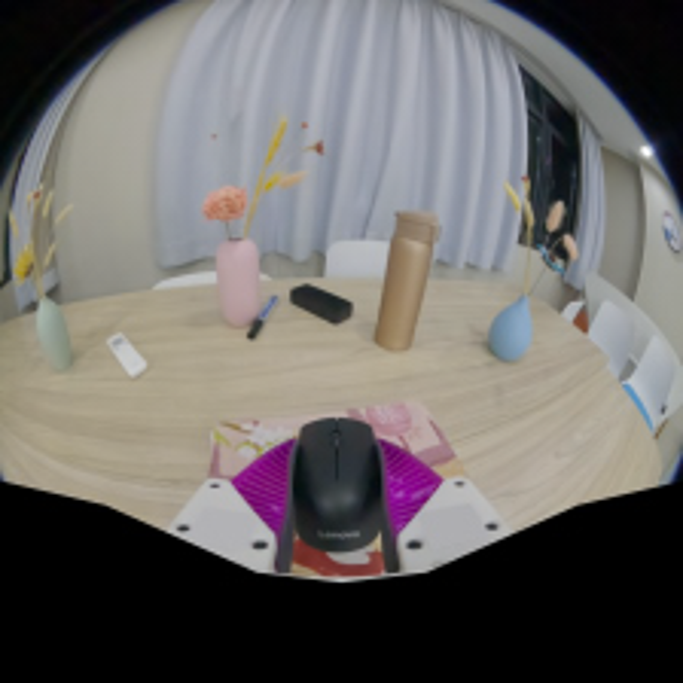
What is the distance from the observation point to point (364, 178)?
2.890ft

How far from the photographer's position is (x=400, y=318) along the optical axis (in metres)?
0.39

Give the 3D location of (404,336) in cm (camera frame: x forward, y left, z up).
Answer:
(41.0, -9.7, 0.6)

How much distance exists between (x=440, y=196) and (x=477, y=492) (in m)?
1.11

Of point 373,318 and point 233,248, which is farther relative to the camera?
point 373,318

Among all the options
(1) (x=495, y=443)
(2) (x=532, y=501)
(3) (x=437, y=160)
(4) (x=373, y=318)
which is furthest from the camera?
(3) (x=437, y=160)

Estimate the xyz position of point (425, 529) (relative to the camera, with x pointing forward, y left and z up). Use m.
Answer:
(0.068, -0.027, -0.062)

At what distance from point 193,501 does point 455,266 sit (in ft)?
4.28

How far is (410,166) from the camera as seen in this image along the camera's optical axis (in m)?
0.86

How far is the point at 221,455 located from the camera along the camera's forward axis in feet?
0.77

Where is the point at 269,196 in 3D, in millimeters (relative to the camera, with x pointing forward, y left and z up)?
(815, 253, 504)

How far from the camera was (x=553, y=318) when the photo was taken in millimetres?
675

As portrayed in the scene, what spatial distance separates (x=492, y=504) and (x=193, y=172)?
3.655 ft

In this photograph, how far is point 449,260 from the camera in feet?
3.84

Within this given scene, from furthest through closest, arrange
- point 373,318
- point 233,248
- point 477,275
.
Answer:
point 477,275 > point 373,318 > point 233,248

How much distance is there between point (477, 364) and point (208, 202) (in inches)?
19.03

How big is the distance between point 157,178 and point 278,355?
2.698 ft

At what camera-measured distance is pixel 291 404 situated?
312 millimetres

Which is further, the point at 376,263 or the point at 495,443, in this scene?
the point at 376,263

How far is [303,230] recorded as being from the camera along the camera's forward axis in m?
0.85

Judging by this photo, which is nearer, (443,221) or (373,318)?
(373,318)

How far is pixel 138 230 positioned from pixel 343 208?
81.7 centimetres

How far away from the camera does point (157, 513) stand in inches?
6.30
